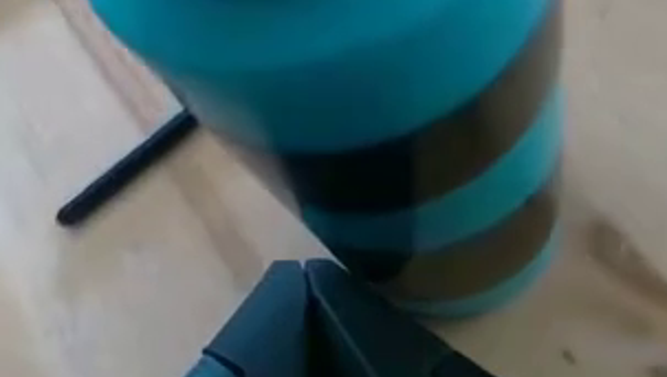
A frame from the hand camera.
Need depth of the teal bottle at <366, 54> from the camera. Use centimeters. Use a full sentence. The teal bottle at <366, 54> appears at a camera distance of 4.9 centimeters.
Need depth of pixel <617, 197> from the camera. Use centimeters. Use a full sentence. Pixel <617, 197> appears at a camera distance of 10.9 centimeters.
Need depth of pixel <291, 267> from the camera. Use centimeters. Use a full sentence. Pixel <291, 267> appears at a camera distance of 10.1 centimeters.
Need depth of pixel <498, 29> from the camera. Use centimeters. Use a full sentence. Pixel <498, 29> appears at a camera distance of 5.4 centimeters.
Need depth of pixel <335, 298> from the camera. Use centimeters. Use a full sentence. Pixel <335, 298> appears at a camera distance of 9.0 centimeters.
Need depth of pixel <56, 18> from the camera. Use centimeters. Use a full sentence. Pixel <56, 18> appears at a camera distance of 15.3 centimeters.
